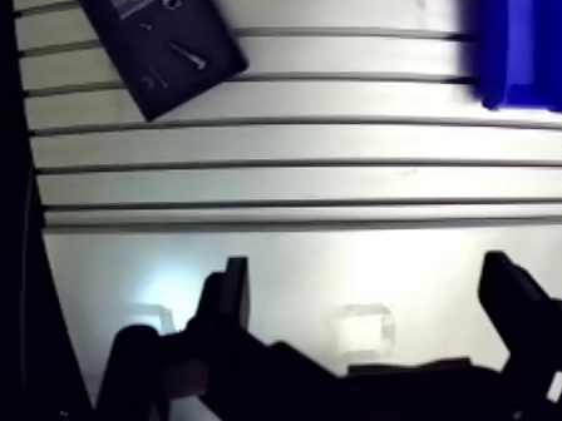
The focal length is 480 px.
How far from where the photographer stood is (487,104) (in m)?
0.492

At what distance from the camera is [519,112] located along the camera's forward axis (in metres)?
0.525

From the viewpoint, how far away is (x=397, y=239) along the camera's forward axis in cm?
57.6

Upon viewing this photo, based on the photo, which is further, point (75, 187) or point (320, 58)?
point (75, 187)

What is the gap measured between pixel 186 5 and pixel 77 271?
363 millimetres

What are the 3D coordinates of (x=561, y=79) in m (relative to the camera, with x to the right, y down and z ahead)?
(0.318, -0.149, 0.464)

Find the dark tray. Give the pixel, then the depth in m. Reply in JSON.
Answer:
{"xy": [111, 28], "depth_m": 0.481}

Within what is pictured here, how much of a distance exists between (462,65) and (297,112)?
197mm

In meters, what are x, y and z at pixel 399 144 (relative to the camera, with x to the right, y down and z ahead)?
(0.136, -0.076, 0.541)

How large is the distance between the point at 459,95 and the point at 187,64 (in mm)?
308

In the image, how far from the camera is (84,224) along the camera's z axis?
0.580 metres

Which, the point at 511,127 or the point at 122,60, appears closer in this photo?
the point at 122,60

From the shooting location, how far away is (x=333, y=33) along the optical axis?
0.499 metres

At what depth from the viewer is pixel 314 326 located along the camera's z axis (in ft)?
2.051

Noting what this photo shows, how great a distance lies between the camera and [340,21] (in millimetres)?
487

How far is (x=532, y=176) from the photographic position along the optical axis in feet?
1.822

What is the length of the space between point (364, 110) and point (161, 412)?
1.520ft
